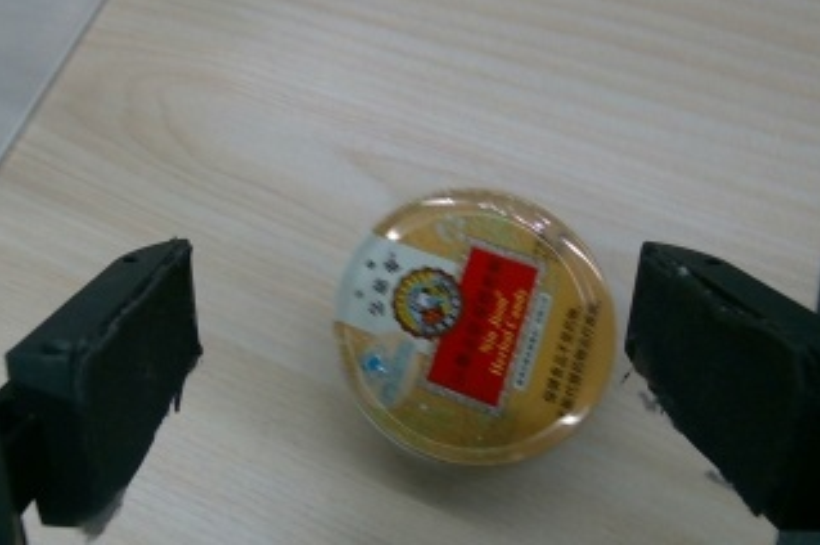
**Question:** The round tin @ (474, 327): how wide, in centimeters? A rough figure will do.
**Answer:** Approximately 7 cm

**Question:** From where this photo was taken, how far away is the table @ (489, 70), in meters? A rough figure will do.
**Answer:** Approximately 0.19 m

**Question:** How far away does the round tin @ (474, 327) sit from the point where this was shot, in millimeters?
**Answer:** Approximately 139 mm

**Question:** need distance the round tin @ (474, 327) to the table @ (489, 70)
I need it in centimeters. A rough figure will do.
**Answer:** Approximately 9 cm

